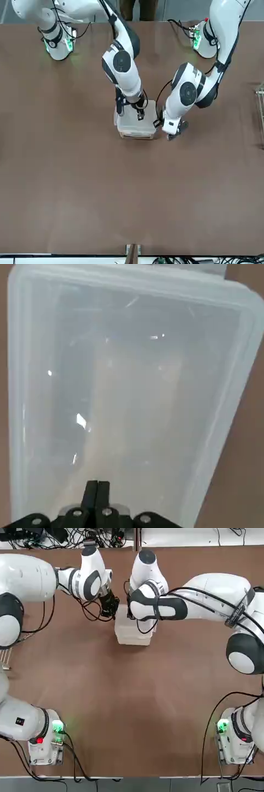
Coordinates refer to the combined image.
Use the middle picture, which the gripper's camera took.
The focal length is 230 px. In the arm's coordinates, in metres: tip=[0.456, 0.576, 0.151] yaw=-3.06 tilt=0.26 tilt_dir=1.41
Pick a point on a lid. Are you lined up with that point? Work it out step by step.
Lid: pixel (124, 384)
Going straight down, the gripper lands at: (112, 417)
Gap right in the picture ≈ 0.013 m
Gap up in the picture ≈ 0.040 m
Picture right, in the arm's axes = (cos(yaw), sin(yaw)) = (cos(-3.06), sin(-3.06)) = (-0.997, -0.082)
Picture up, in the arm's axes = (-sin(yaw), cos(yaw)) = (0.082, -0.997)
Move = gap right × picture right + gap up × picture up = 0.013 × (-0.997, -0.082) + 0.040 × (0.082, -0.997) = (-0.010, -0.041) m
Target = tip + move = (0.456, 0.576) + (-0.010, -0.041) = (0.446, 0.535) m
Length of the move = √((-0.010)² + (-0.041)²) = 0.042 m
Lined up (within 0.02 m)? 0.042 ≥ 0.02, so no
